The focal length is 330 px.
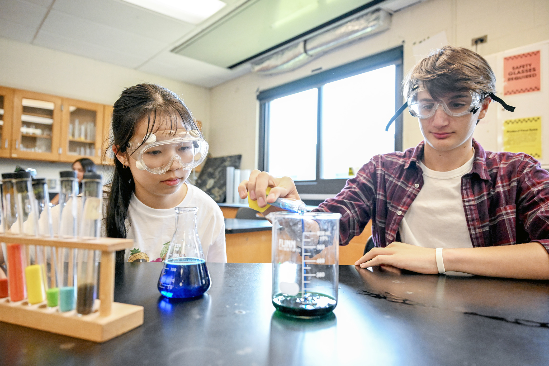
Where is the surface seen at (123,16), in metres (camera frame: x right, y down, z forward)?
(-1.47, -1.62, 3.26)

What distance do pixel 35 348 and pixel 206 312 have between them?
0.23 meters

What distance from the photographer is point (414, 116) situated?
1314mm

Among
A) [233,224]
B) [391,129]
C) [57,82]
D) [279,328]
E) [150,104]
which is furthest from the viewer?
[57,82]

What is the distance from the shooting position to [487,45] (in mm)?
2443

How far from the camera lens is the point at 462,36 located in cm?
258

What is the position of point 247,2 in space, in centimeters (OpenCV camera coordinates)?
(-23, -152, 281)

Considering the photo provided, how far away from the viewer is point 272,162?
4.67 meters

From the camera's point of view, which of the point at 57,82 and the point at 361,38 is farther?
the point at 57,82

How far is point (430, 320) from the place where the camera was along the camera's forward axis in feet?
1.73

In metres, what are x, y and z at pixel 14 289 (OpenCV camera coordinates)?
(-0.41, 0.17, 0.53)

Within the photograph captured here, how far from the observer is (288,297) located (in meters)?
0.57

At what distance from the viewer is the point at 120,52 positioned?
4148 millimetres

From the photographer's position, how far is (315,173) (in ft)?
12.9

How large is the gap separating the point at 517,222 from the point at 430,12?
2321 millimetres

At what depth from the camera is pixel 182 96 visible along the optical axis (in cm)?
514

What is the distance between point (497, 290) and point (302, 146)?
3.56 metres

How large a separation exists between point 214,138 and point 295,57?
217cm

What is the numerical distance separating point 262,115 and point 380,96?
71.3 inches

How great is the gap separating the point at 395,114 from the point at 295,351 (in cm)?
118

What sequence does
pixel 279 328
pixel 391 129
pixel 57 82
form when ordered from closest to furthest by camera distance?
pixel 279 328 < pixel 391 129 < pixel 57 82

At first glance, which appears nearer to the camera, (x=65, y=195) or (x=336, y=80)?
(x=65, y=195)

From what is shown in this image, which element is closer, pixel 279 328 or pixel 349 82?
pixel 279 328
